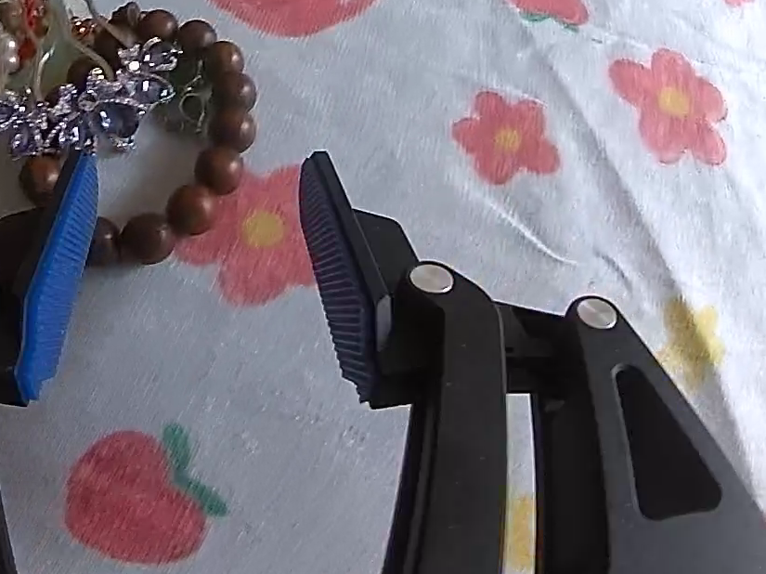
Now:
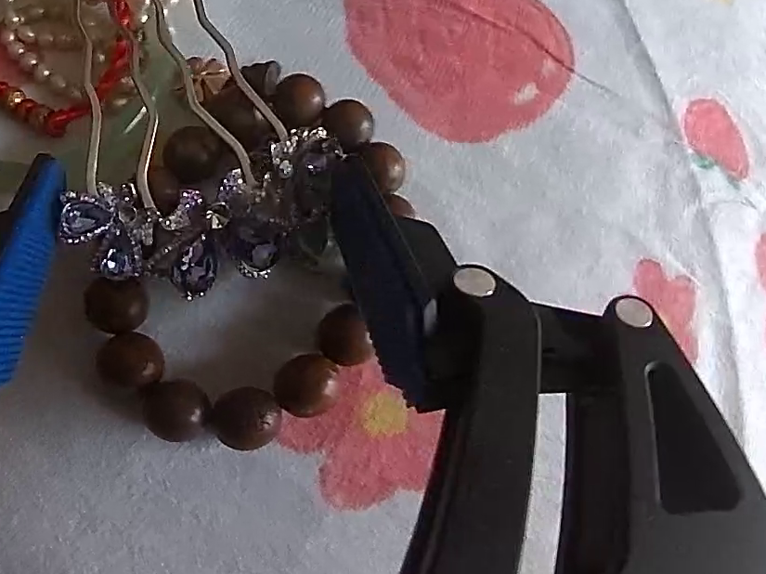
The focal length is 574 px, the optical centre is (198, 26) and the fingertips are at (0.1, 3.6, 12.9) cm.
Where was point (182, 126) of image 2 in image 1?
[73, 62]
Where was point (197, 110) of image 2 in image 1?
[79, 48]
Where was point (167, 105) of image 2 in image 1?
[63, 52]
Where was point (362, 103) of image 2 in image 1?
[205, 21]
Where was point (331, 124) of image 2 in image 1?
[180, 39]
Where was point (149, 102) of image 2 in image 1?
[48, 53]
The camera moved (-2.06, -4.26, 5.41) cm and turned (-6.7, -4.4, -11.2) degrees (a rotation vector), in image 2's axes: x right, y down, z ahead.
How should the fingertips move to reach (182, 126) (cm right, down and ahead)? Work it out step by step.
Same point in image 1: (73, 62)
Lens distortion: small
Corrected for the turn = (73, 62) rotated by (6.7, 4.4, 11.2) degrees = (120, -25)
Shift in y = -25 - 126 = -151 px
Pixels from centre = -25 - 26 = -51 px
Depth = (focal length × move down - pixels from centre × move ahead) / shift = (574 × (-4.26) - (-51) × 5.41) / (-151) = (-2445.24 - (-275.91)) / (-151) = -2169.33 / (-151) = 14.4 cm
Right of the camera = (x - centre x) × depth / focal length = (182 - 198) × 14.4 / 574 = -0.4 cm
Down from the camera = (y - centre y) × depth / focal length = (126 - 26) × 14.4 / 574 = 2.5 cm
Offset = (right, down, depth) - fingertips = (-0.4, 2.5, 14.4) - (0.1, 3.6, 12.9) = (-0.5, -1.1, 1.5) cm
Is that point where the fingertips would close? no
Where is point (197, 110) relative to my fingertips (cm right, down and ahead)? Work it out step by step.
Same point in image 1: (79, 48)
Lens distortion: small
Corrected for the turn = (79, 48) rotated by (6.7, 4.4, 11.2) degrees = (128, -38)
Shift in y = -38 - 110 = -148 px
Pixels from centre = -38 - 26 = -64 px
Depth = (focal length × move down - pixels from centre × move ahead) / shift = (574 × (-4.26) - (-64) × 5.41) / (-148) = (-2445.24 - (-346.24)) / (-148) = -2099 / (-148) = 14.2 cm
Right of the camera = (x - centre x) × depth / focal length = (197 - 198) × 14.2 / 574 = 0.0 cm
Down from the camera = (y - centre y) × depth / focal length = (110 - 26) × 14.2 / 574 = 2.1 cm
Offset = (right, down, depth) - fingertips = (0.0, 2.1, 14.2) - (0.1, 3.6, 12.9) = (-0.1, -1.5, 1.3) cm
Is that point where the fingertips would close? no
